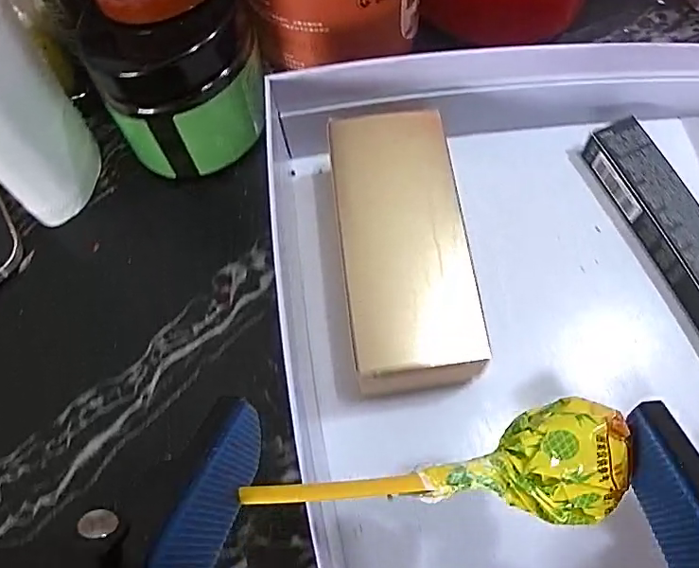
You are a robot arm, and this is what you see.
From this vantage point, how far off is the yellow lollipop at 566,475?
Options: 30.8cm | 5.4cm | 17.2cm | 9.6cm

9.6cm

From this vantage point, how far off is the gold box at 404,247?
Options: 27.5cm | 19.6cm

19.6cm

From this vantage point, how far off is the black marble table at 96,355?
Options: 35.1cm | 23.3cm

23.3cm

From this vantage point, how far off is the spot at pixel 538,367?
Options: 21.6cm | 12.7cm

21.6cm

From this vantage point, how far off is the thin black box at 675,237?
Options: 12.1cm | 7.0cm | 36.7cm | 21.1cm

21.1cm

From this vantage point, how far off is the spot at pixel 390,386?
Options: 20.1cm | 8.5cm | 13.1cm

20.1cm

